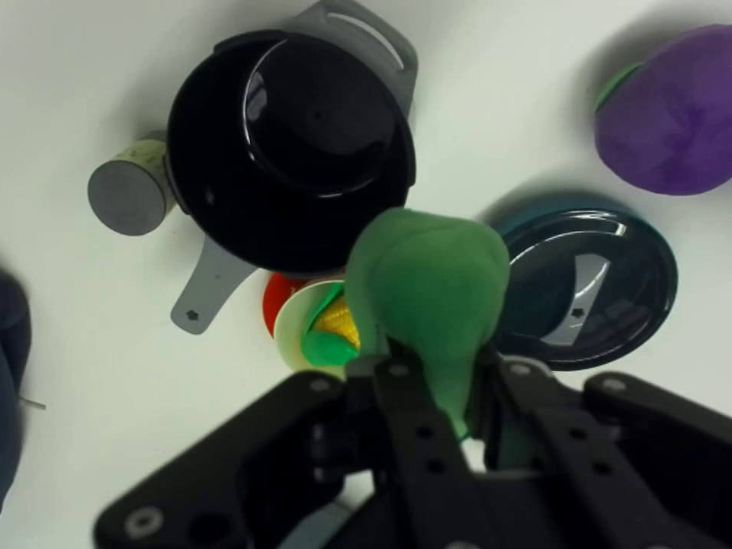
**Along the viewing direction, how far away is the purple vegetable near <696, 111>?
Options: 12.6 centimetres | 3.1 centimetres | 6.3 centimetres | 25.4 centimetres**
25.4 centimetres

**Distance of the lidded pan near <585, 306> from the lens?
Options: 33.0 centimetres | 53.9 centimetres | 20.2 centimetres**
33.0 centimetres

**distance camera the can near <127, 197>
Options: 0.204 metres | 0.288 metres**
0.288 metres

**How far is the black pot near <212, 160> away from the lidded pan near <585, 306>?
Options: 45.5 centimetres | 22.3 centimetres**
22.3 centimetres

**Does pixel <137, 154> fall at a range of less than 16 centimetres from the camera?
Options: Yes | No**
No

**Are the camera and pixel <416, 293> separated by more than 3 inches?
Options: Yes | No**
Yes

